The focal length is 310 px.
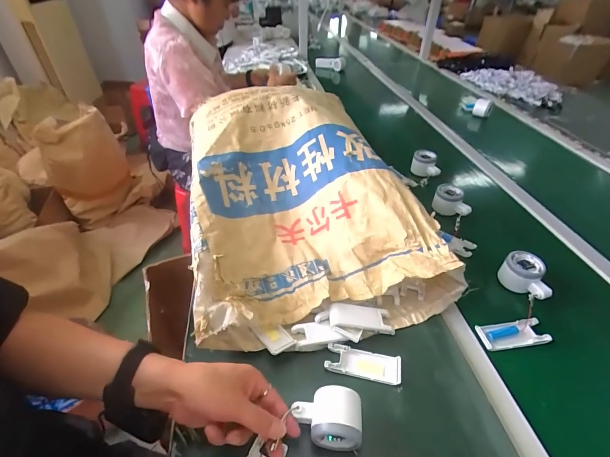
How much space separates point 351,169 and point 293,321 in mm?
295

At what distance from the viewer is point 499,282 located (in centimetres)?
58.8

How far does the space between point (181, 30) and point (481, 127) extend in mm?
1216

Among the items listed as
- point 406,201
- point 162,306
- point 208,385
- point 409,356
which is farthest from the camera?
point 162,306

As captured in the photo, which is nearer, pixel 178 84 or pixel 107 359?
pixel 107 359

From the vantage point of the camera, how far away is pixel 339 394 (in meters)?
0.380

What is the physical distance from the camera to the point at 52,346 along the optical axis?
34.8cm

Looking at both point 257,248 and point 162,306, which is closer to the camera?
point 257,248

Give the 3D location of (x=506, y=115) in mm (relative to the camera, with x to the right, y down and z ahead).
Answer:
(777, -437, 1208)

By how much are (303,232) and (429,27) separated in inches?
67.49

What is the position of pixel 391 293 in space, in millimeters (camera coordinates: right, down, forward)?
(151, 114, 545)

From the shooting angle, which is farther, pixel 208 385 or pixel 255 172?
pixel 255 172

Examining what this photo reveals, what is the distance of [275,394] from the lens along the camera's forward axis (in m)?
0.373

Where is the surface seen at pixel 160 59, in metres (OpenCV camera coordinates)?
(-0.470, -0.552, 1.020)

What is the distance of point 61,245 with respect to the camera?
1.511 metres

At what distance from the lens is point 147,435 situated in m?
0.367

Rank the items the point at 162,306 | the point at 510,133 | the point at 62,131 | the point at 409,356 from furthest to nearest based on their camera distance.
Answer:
the point at 62,131 → the point at 510,133 → the point at 162,306 → the point at 409,356

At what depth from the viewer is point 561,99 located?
1.420 m

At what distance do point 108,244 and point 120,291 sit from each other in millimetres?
501

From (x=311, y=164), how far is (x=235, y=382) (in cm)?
43.5

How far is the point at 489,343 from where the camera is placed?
482mm

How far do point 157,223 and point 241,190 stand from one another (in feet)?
5.494

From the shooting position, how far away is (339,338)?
46.7 cm
